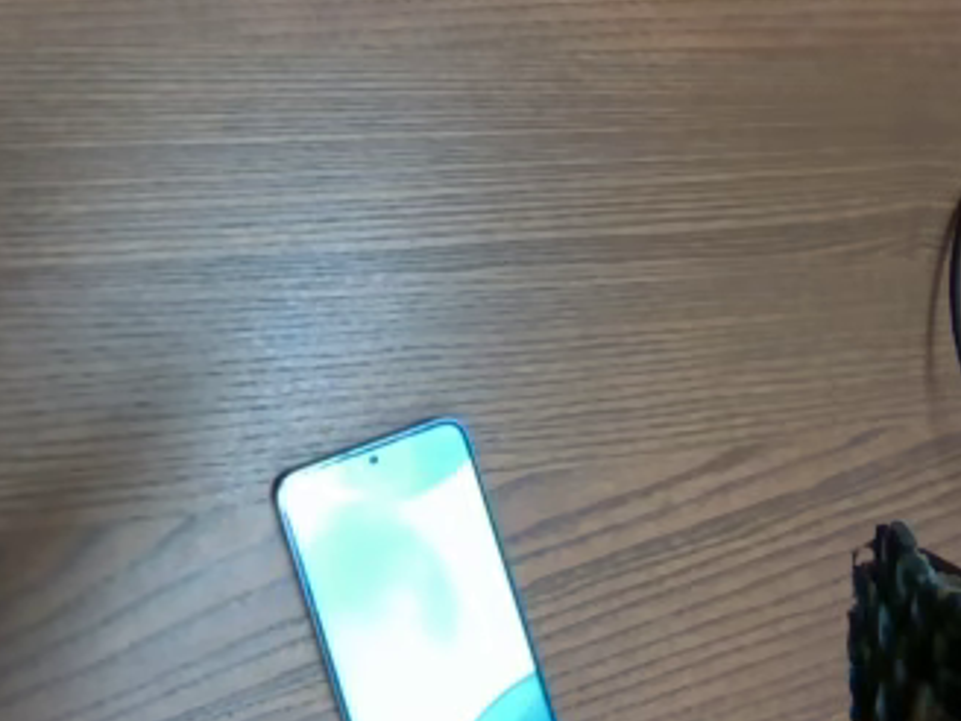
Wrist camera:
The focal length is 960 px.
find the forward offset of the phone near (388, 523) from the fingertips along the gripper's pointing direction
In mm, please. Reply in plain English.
The fingertips would draw level with the phone near (388, 523) after a forward move of 197 millimetres.
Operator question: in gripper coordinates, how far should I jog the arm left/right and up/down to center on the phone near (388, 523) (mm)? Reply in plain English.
Aligning the claw with the phone near (388, 523) in the tool frame takes 8 millimetres left and 169 millimetres down.
